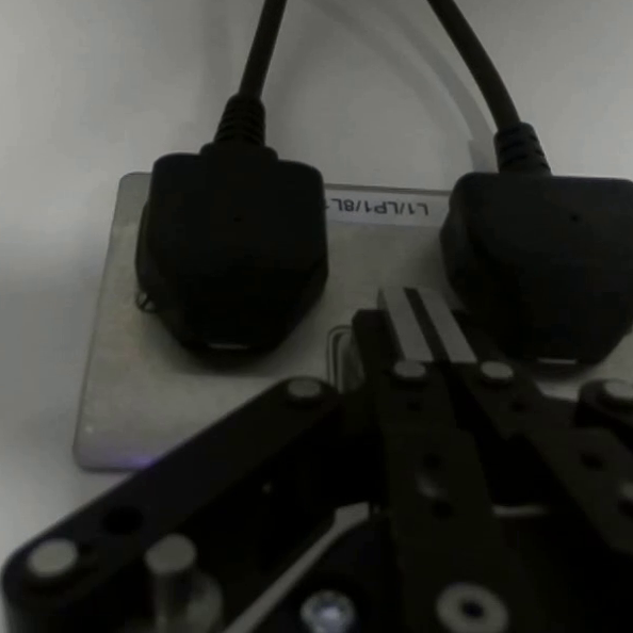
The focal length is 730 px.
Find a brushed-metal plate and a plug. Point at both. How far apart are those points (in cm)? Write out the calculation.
Brushed-metal plate: at (162, 391), depth ≈ 16.6 cm
Plug: at (555, 242), depth ≈ 16.8 cm
Difference across the image ≈ 9.6 cm
Depth difference = 16.8 - 16.6 = 0.2 cm
Total distance = sqrt(difference across the image^2 + depth difference^2) = sqrt(9.6^2 + 0.2^2) = 9.6 cm
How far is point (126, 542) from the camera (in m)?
0.09
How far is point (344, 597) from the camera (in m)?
0.08
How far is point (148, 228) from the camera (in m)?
0.17
